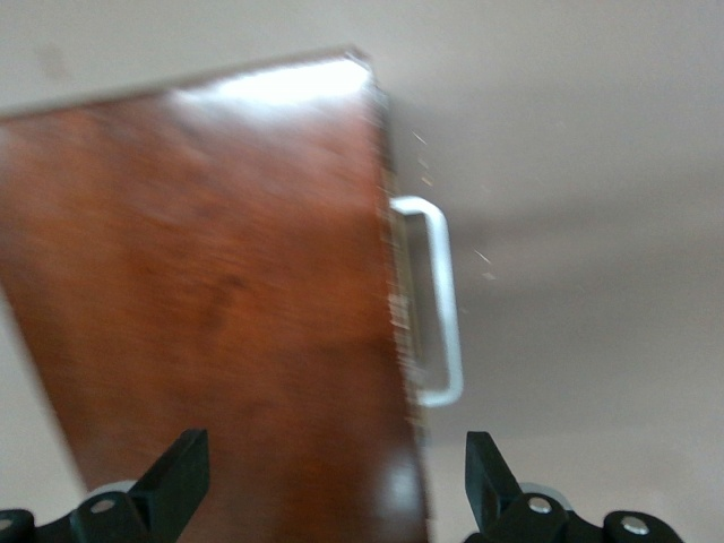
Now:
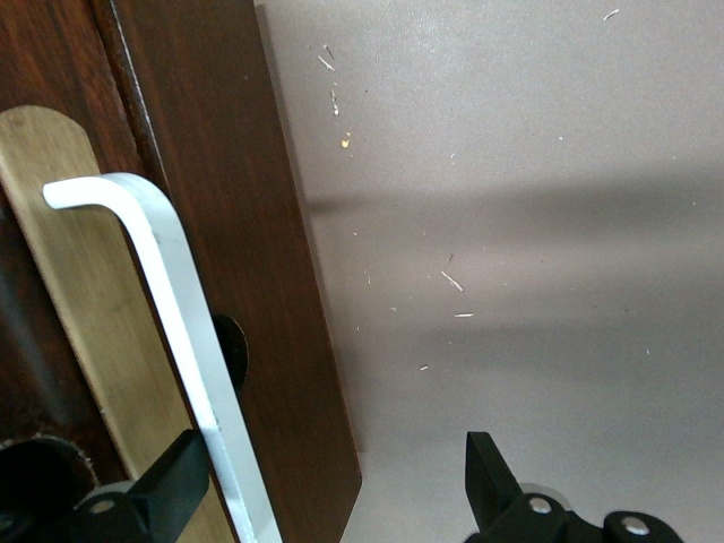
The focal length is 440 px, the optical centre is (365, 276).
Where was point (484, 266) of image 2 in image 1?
[505, 251]
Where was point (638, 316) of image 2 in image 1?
[580, 273]
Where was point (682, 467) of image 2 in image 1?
[602, 353]
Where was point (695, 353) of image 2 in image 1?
[606, 290]
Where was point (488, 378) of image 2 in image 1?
[504, 315]
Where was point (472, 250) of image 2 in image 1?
[498, 242]
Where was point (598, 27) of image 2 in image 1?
[561, 135]
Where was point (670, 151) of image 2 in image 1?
[592, 191]
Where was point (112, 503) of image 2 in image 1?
on the gripper
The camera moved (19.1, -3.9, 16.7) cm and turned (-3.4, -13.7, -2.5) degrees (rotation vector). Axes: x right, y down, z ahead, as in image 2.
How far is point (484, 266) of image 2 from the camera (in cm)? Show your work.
Same point in image 1: (505, 251)
Lens distortion: small
Corrected for the turn = (505, 251) rotated by (3.4, 13.7, 2.5) degrees = (636, 229)
Disparity in x = 636 − 484 = 152 px
Pixels from centre = 636 − 365 = 271 px
Depth = (focal length × move right − pixels from centre × move ahead) / disparity = (440 × 19.1 − 271 × 16.7) / 152 = (8404 − 4525.7) / 152 = 3878.3 / 152 = 25.5 cm
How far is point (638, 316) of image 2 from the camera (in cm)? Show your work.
Same point in image 1: (580, 273)
Lens distortion: small
Corrected for the turn = (580, 273) rotated by (3.4, 13.7, 2.5) degrees = (732, 258)
Disparity in x = 732 − 638 = 94 px
Pixels from centre = 732 − 365 = 367 px
Depth = (focal length × move right − pixels from centre × move ahead) / disparity = (440 × 19.1 − 367 × 16.7) / 94 = (8404 − 6128.9) / 94 = 2275.1 / 94 = 24.2 cm
